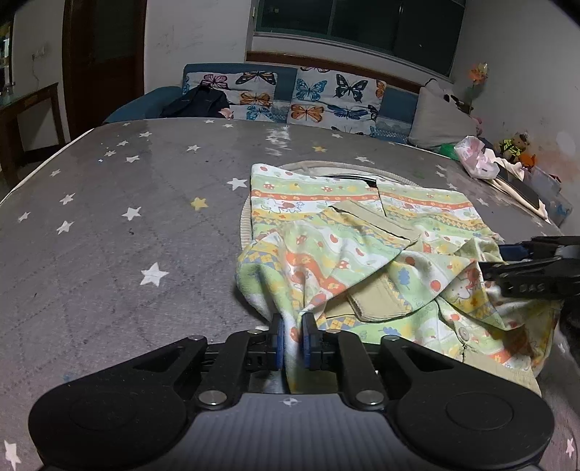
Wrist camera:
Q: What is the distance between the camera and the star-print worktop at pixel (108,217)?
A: 9.4 inches
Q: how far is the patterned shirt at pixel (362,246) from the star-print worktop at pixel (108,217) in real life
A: 10.1 inches
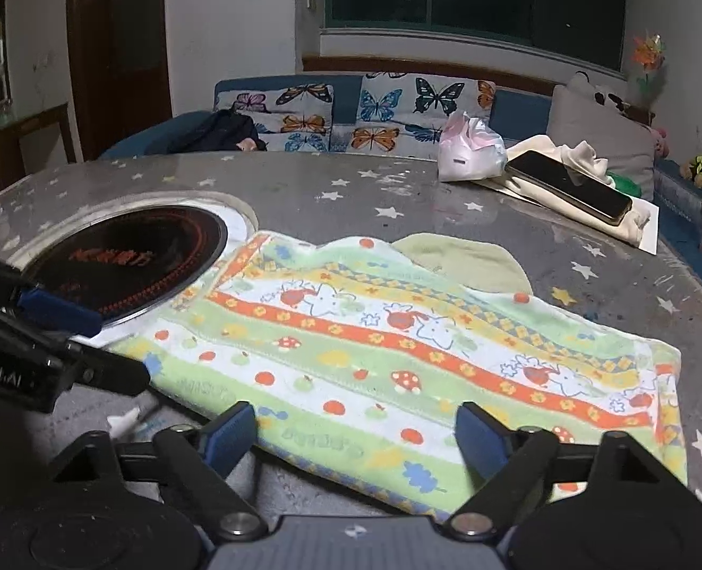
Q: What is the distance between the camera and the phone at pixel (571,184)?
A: 16.7 inches
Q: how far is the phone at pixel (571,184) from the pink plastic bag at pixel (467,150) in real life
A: 5.4 inches
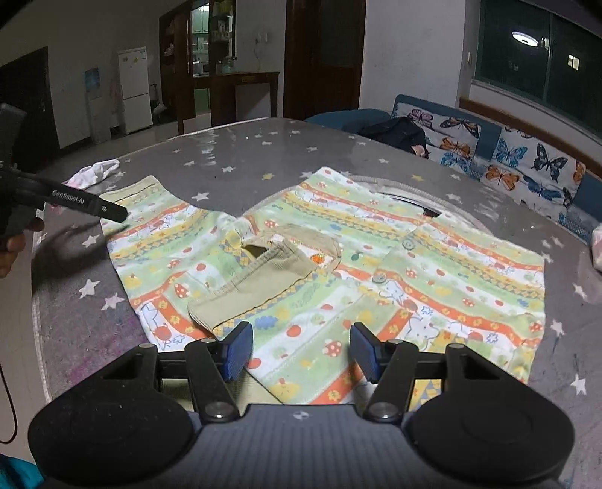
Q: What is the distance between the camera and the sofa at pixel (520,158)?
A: 46.4 inches
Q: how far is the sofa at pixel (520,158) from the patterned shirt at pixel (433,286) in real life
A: 63.7 inches
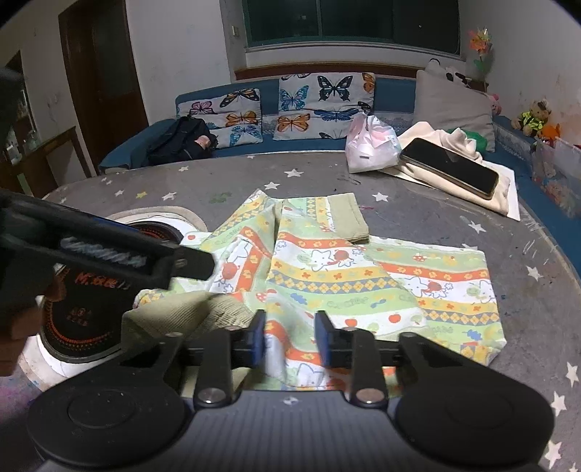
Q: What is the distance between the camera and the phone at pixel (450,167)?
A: 14.1 inches
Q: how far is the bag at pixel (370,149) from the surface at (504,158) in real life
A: 56.9 inches
